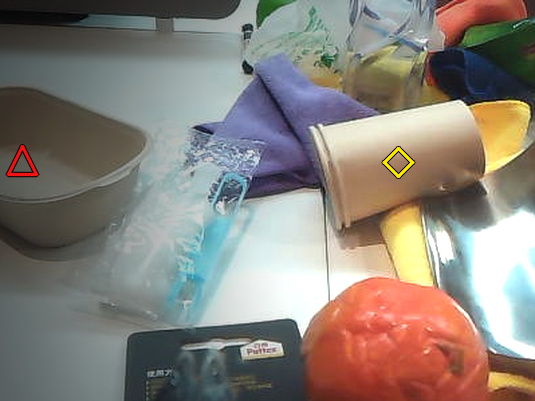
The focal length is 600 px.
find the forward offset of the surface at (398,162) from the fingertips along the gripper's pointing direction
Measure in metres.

roughly 0.25 meters

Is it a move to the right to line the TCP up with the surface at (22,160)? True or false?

false

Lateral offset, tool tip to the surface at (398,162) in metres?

right by 0.09 meters

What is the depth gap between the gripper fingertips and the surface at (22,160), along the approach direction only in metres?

roughly 0.33 meters

